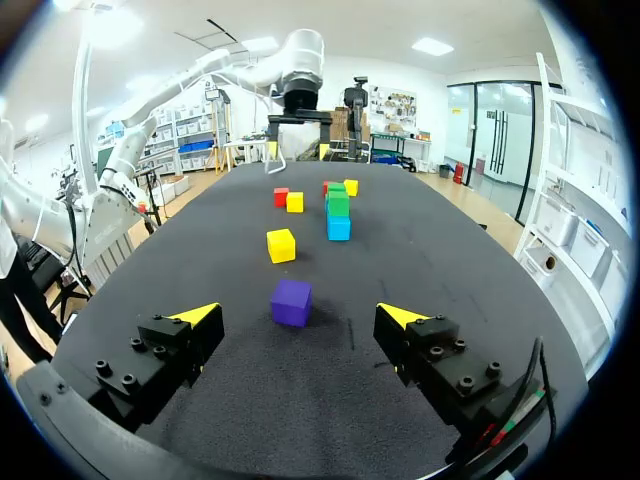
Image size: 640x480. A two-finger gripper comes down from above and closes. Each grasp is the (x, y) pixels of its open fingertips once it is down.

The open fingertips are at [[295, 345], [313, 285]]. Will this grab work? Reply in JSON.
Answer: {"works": true}

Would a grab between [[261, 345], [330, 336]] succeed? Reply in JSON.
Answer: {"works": false, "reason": "misses"}

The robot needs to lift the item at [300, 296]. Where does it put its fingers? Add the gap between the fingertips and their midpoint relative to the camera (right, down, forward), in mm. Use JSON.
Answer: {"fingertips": [[267, 304], [320, 314]], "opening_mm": 52, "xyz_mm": [-12, 72, 188]}

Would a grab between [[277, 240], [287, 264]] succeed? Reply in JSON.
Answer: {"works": true}

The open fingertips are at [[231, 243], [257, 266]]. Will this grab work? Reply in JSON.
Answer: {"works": false, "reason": "misses"}

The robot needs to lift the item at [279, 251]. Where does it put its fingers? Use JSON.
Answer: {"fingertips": [[261, 254], [300, 248]]}

